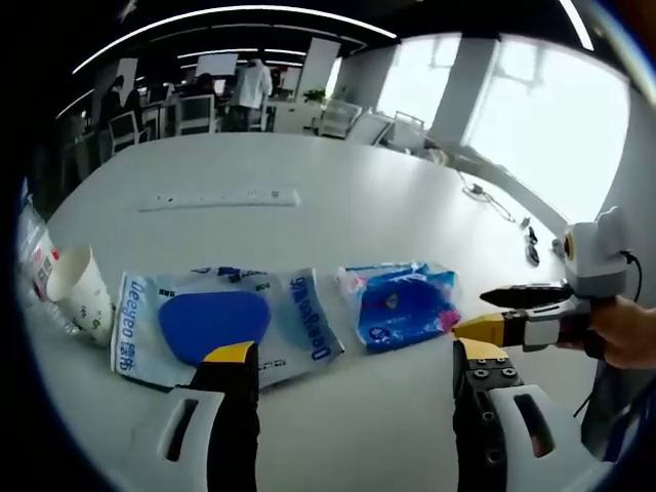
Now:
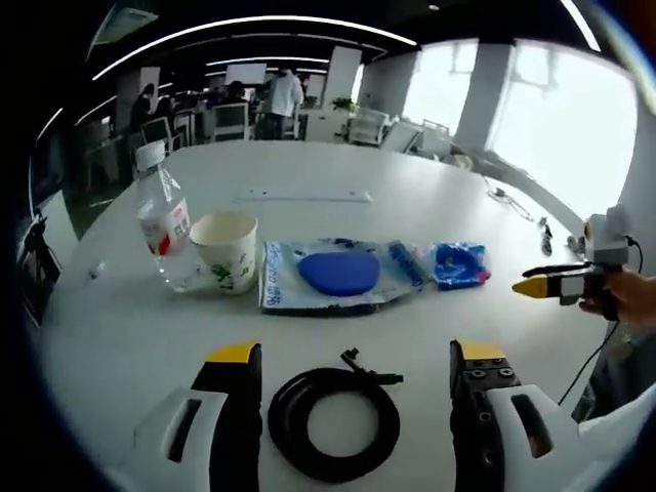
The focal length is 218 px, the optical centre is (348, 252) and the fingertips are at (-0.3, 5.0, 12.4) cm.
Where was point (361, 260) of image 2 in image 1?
[243, 306]
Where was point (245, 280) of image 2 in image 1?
[102, 332]
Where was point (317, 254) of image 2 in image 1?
[186, 295]
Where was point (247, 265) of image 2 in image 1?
[95, 318]
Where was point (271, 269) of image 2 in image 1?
[127, 318]
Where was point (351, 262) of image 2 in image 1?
[227, 309]
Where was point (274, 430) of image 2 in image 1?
out of view
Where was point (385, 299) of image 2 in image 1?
[265, 382]
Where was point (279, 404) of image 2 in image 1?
out of view
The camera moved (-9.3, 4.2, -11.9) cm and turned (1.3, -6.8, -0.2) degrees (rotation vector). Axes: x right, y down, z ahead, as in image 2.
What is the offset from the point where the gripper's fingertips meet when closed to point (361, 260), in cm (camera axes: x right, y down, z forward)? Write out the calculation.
Same point in image 1: (243, 306)
Lens distortion: too large to triangulate
Estimated depth ≈ 30.2 cm
Right of the camera = (x − centre x) × depth ÷ focal length = (361 − 348) × 30.2 ÷ 218 = 1.8 cm
Down from the camera = (y − centre y) × depth ÷ focal length = (260 − 252) × 30.2 ÷ 218 = 1.1 cm
Offset = (right, down, depth) − fingertips = (1.8, 1.1, 30.2) − (-0.3, 5.0, 12.4) = (2.1, -3.9, 17.8) cm
Would the fingertips close on that exact spot? no
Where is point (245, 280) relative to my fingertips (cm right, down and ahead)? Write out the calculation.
Same point in image 1: (102, 332)
Lens distortion: too large to triangulate
Estimated depth ≈ 22.6 cm
Right of the camera ≈ -11.7 cm
Down from the camera ≈ 3.2 cm
Offset = (right, down, depth) − fingertips = (-11.7, 3.2, 22.6) − (-0.3, 5.0, 12.4) = (-11.4, -1.8, 10.2) cm
Would the fingertips close on that exact spot? no
